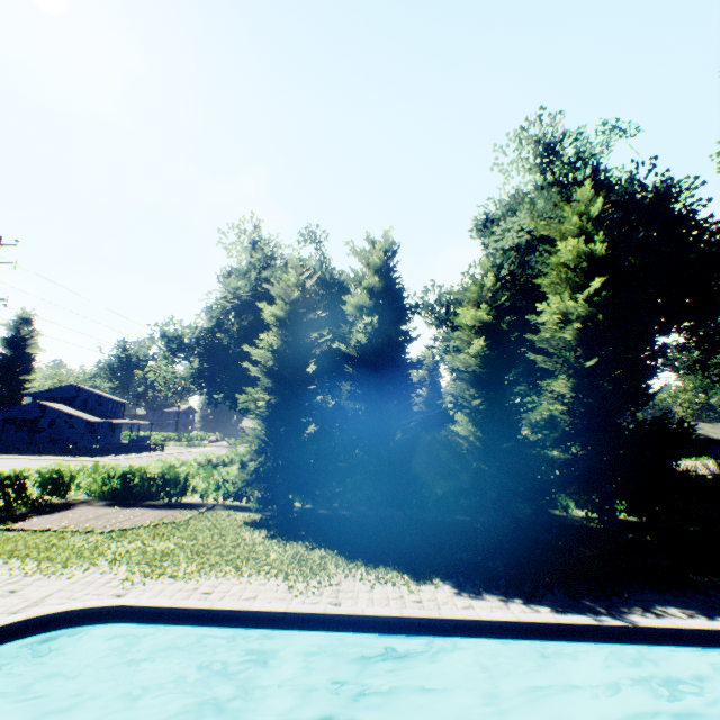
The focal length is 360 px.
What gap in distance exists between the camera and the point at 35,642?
7273 millimetres

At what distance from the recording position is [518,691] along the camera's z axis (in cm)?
748

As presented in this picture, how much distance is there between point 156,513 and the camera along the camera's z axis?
16281 millimetres

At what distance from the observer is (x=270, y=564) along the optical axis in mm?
10484

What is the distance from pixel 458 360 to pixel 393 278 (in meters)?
5.24

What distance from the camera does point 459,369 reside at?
58.6 ft

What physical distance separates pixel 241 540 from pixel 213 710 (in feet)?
17.0

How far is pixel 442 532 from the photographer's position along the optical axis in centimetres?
1425

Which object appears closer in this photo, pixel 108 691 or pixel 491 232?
pixel 108 691

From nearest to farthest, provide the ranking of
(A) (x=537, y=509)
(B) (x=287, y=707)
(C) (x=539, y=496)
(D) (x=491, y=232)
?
(B) (x=287, y=707), (C) (x=539, y=496), (A) (x=537, y=509), (D) (x=491, y=232)

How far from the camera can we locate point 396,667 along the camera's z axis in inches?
299

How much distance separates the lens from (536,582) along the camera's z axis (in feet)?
31.8

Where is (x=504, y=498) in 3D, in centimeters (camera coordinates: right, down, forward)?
(604, 580, 1504)

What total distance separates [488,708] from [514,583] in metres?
2.86

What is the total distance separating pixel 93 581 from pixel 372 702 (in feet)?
24.0

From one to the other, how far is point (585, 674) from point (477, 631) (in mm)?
2330

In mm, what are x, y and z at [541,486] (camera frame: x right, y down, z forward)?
(8020, 5587, 15891)

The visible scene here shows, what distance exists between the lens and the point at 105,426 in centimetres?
5844

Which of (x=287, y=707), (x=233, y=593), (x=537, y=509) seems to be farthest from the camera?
(x=537, y=509)

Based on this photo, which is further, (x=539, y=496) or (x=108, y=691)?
(x=539, y=496)

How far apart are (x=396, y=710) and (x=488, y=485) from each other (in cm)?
1062

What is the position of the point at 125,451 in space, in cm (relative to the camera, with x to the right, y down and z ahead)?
(-3081, 1204, 4728)
